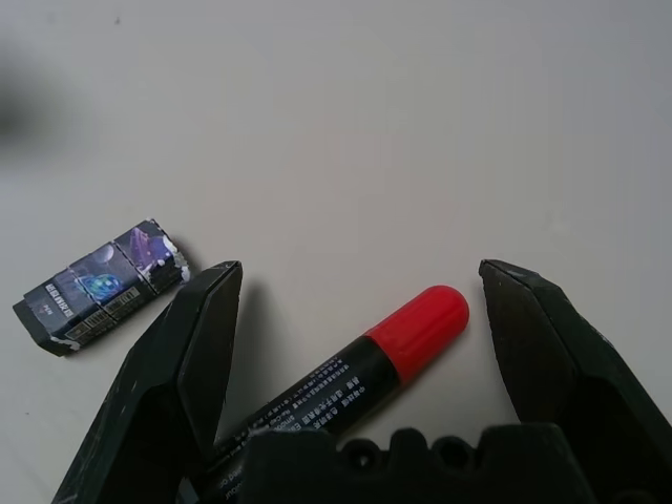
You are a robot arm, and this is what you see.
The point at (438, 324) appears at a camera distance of 11.9 cm.
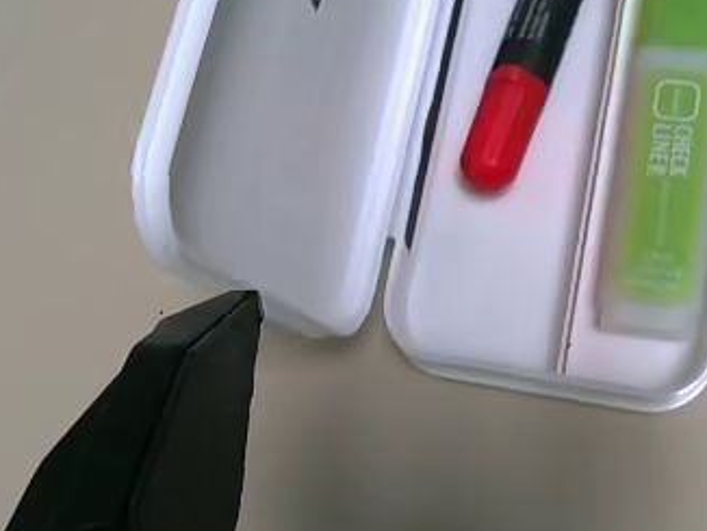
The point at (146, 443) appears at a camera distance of 8.9 cm.
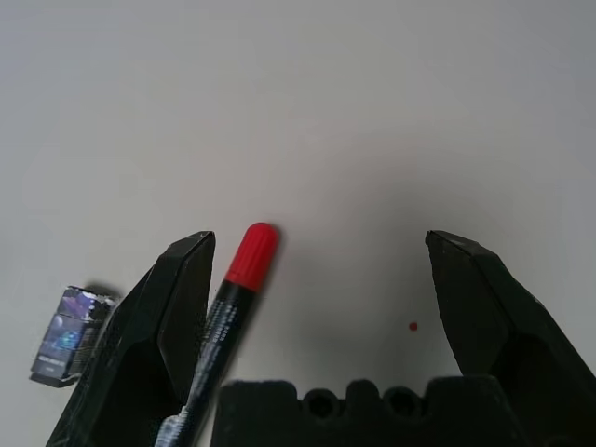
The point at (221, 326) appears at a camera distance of 16.6 cm.
